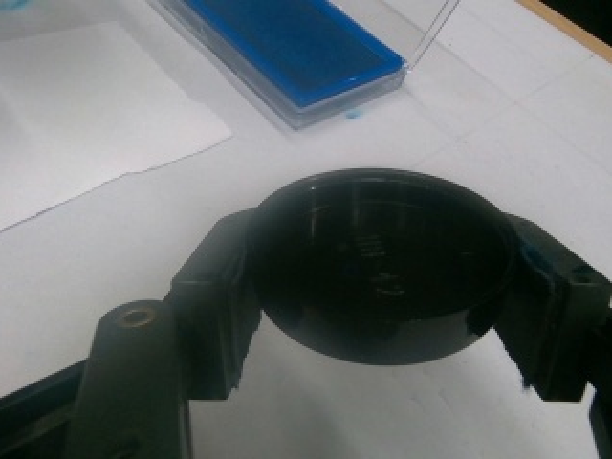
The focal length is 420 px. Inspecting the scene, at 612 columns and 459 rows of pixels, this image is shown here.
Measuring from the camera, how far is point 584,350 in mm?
65

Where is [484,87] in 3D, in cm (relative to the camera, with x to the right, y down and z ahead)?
(12.3, -9.8, 27.6)

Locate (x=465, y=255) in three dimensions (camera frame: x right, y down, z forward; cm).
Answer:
(3.2, 0.5, 8.1)

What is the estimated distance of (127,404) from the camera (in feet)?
0.164

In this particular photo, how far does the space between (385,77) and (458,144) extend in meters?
0.057

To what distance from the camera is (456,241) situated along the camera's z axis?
8.3 cm

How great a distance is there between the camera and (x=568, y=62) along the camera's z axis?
32.4 cm

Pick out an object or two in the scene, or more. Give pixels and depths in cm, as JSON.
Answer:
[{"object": "black round cap", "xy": [383, 262], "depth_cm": 8.4}]

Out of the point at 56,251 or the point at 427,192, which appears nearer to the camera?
the point at 427,192

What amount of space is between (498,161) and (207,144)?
159mm

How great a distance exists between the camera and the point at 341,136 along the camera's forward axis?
0.713 feet

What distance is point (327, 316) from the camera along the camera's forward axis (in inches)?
2.46

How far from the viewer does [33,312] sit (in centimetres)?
14.0

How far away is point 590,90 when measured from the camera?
0.991 ft

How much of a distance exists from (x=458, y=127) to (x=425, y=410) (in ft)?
0.549

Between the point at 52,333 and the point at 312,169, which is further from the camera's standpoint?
the point at 312,169

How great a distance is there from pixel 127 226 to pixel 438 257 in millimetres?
125
